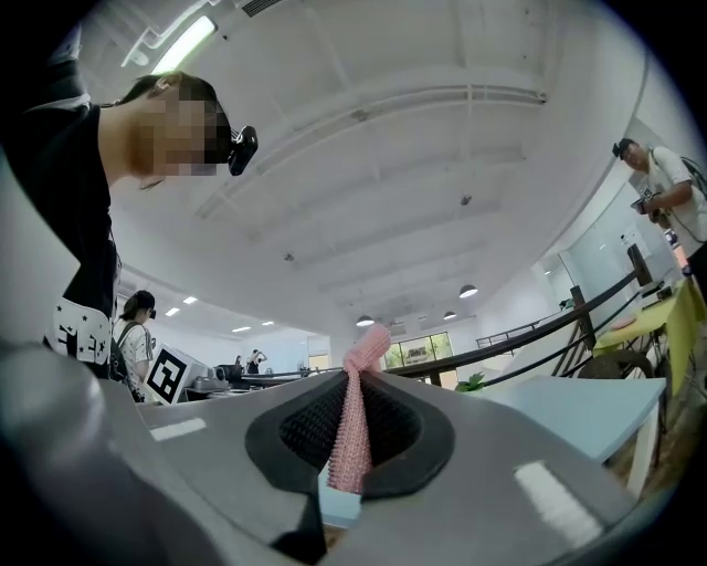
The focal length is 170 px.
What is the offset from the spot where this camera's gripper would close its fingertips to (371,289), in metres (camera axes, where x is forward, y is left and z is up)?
(5.783, -0.717, 0.018)

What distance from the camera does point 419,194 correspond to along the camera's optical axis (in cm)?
281.3

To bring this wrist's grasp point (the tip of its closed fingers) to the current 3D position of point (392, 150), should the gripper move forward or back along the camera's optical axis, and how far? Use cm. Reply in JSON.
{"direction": "forward", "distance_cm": 191.6}

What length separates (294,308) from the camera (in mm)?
4466

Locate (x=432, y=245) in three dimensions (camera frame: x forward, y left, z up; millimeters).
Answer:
(4297, -2233, 1166)

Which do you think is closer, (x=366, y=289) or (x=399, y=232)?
(x=399, y=232)

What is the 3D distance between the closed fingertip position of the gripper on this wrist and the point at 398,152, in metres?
2.930

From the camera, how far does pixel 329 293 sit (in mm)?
5802

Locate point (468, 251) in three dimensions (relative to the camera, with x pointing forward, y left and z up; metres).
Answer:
(4.459, -3.585, 1.122)

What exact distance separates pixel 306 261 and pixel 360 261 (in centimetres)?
145.9

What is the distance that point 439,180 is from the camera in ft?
8.368

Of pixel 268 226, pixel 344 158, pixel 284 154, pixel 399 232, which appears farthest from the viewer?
pixel 399 232

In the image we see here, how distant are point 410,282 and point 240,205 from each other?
17.738ft

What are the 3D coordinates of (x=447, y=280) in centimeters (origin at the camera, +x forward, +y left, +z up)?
(571.9, -357.2, 29.4)

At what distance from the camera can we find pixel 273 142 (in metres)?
1.510

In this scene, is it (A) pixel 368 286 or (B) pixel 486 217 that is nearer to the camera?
(B) pixel 486 217

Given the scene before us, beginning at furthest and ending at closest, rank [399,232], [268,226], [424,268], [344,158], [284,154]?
[424,268]
[399,232]
[268,226]
[344,158]
[284,154]

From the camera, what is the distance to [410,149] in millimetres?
2017

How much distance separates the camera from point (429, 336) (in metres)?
6.219

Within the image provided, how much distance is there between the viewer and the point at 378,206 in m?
2.998

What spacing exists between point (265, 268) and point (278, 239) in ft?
2.522

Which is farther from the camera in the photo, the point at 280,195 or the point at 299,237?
the point at 299,237

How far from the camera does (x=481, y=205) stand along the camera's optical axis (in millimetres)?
3082

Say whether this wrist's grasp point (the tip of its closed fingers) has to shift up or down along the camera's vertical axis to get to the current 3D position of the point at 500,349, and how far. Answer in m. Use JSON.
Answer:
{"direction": "down", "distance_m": 0.341}

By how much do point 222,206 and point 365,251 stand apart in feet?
10.409

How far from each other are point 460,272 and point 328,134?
5900 mm

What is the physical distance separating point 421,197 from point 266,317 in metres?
4.187
